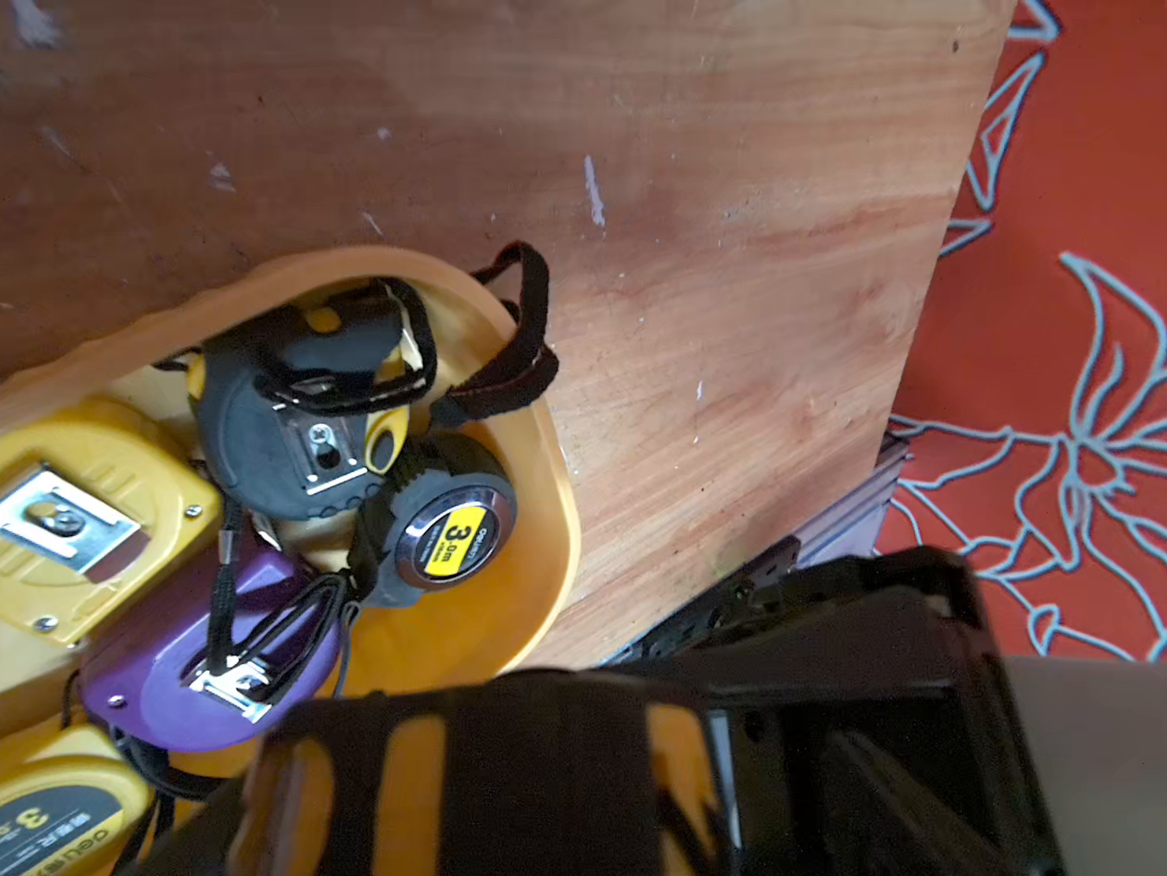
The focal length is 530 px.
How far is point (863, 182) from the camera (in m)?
0.351
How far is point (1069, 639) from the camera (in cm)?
61.0
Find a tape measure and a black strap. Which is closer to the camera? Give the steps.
Tape measure: pixel (440, 520), depth: about 19.8 cm
Black strap: pixel (518, 372), depth: about 16.4 cm
Depths: 16.4 < 19.8
Closer to the camera: black strap
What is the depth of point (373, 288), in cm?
16.5
